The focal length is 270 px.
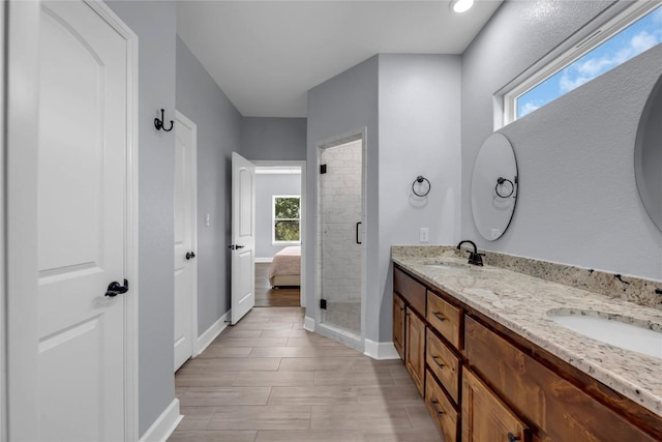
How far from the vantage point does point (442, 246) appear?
247 cm

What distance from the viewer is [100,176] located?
1.15 m

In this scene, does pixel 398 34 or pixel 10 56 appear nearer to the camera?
pixel 10 56

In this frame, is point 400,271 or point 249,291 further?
point 249,291

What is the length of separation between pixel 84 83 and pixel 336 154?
2.63m

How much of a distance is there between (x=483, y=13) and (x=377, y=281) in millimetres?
2223

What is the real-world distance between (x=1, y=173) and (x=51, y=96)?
0.67 meters

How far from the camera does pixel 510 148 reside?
181 cm

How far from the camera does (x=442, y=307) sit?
56.0 inches

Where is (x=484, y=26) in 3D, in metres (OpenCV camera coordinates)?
(1.19, -1.50, 2.12)

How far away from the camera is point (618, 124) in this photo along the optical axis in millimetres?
1134

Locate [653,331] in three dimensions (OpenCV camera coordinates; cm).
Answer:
(101, 35, 86)

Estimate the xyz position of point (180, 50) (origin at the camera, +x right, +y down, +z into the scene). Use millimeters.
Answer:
(-1244, -1410, 2268)

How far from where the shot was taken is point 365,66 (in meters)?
2.58

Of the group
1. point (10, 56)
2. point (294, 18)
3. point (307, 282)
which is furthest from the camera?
point (307, 282)

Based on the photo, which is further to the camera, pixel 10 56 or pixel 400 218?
pixel 400 218

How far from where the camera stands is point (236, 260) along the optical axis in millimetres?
3291

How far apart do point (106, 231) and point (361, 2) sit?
81.9 inches

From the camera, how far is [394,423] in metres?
1.66

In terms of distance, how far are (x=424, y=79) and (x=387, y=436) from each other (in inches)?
107

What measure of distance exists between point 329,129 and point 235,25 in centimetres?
120

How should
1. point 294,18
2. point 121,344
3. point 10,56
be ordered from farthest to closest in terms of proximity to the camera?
point 294,18, point 121,344, point 10,56

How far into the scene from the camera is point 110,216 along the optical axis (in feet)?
3.94
